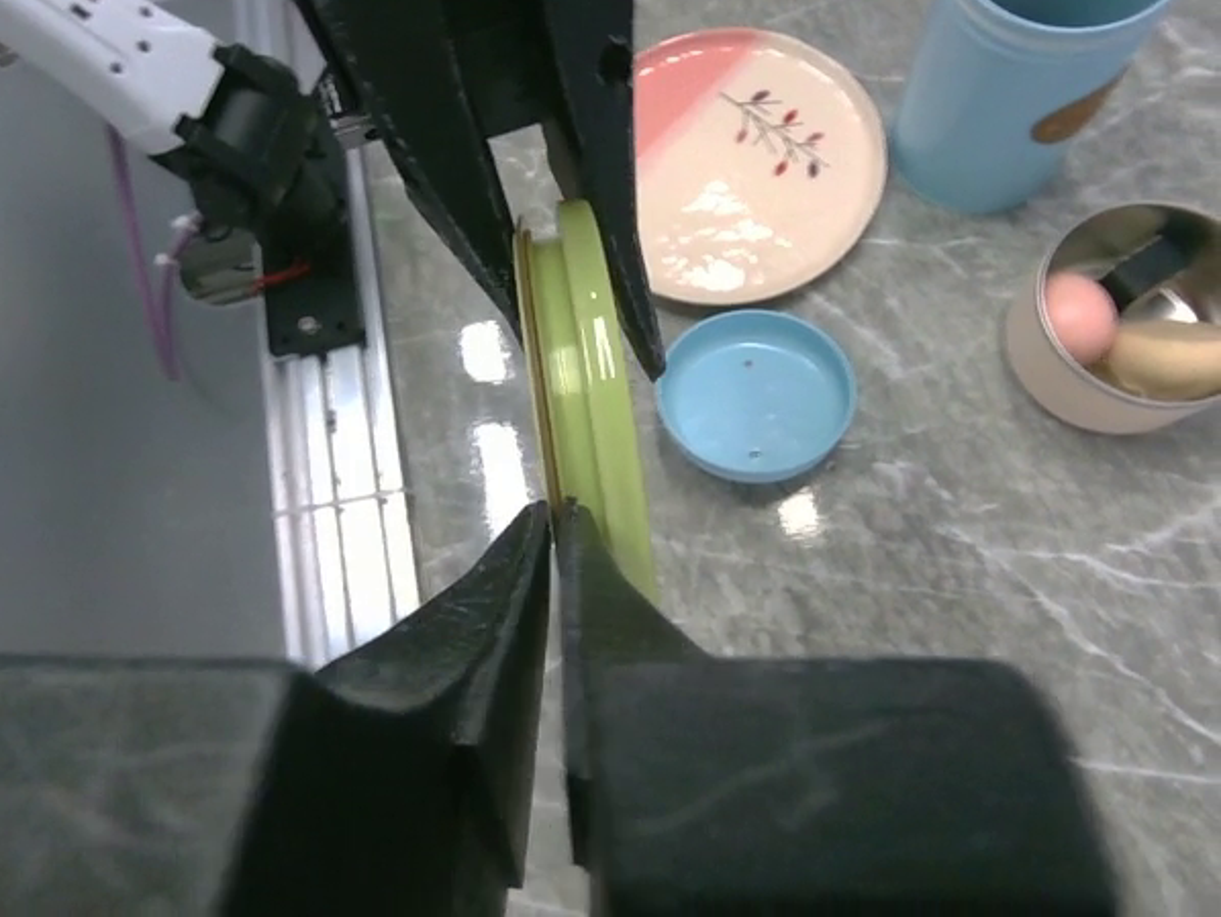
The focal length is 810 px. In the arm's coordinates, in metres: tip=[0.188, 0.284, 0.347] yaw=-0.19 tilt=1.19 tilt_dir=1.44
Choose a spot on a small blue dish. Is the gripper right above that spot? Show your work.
Small blue dish: pixel (756, 387)
Where the gripper would land: (675, 627)
Offset right in the image ≈ 0.055 m
Offset up in the image ≈ 0.140 m
Image right, in the arm's axes = (cos(yaw), sin(yaw)) = (cos(-0.19), sin(-0.19)) = (0.982, -0.189)
Image up, in the arm's axes = (-sin(yaw), cos(yaw)) = (0.189, 0.982)
Move = offset right × image right + offset up × image up = 0.055 × (0.982, -0.189) + 0.140 × (0.189, 0.982) = (0.080, 0.127) m
Goal = tip + move = (0.188, 0.284) + (0.080, 0.127) = (0.268, 0.411) m
Distance to move = √(0.080² + 0.127²) = 0.150 m
Lined up (within 0.02 m)? 0.150 ≥ 0.02, so no
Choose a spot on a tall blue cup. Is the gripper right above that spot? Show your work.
Tall blue cup: pixel (1005, 19)
Where the gripper would land: (675, 627)
Offset right in the image ≈ 0.172 m
Offset up in the image ≈ 0.261 m
Image right, in the arm's axes = (cos(yaw), sin(yaw)) = (cos(-0.19), sin(-0.19)) = (0.982, -0.189)
Image up, in the arm's axes = (-sin(yaw), cos(yaw)) = (0.189, 0.982)
Move = offset right × image right + offset up × image up = 0.172 × (0.982, -0.189) + 0.261 × (0.189, 0.982) = (0.218, 0.224) m
Goal = tip + move = (0.188, 0.284) + (0.218, 0.224) = (0.406, 0.508) m
Distance to move = √(0.218² + 0.224²) = 0.313 m
Lined up (within 0.02 m)? 0.313 ≥ 0.02, so no
